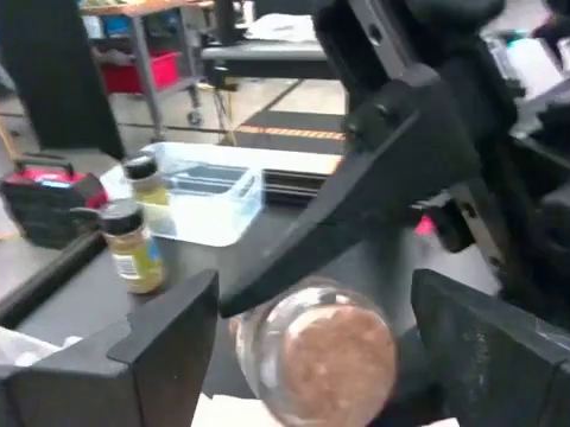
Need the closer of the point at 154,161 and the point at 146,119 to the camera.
The point at 154,161
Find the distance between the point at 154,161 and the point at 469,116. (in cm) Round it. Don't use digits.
Forty-six centimetres
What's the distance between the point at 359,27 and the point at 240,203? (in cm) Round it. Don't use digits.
Thirty-nine centimetres
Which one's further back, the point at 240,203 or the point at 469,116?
The point at 240,203
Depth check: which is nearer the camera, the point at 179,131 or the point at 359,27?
The point at 359,27
